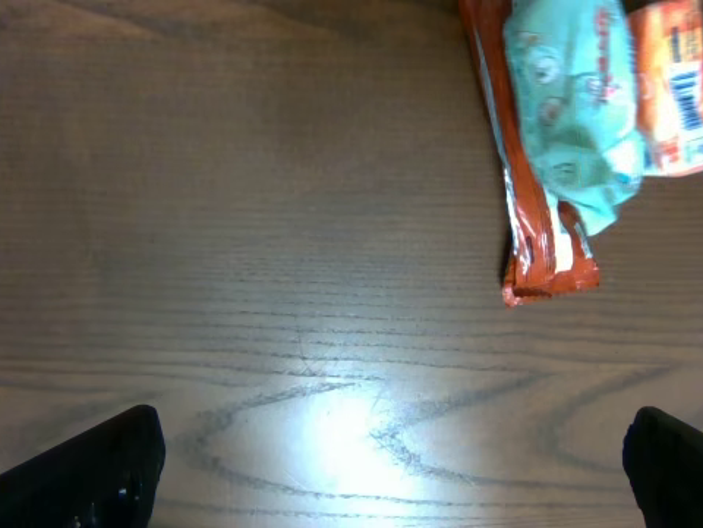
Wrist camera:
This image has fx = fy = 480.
Pixel <696, 88> sits one hundred ninety-eight millimetres from the camera.
Between pixel <76, 94> and pixel <579, 63>, the one that lies farther from the camera is pixel <76, 94>.
The camera depth at pixel <579, 473> is two hundred eighty-seven millimetres.
The range from the camera to pixel <484, 72> is two hundred twenty-seven millimetres.
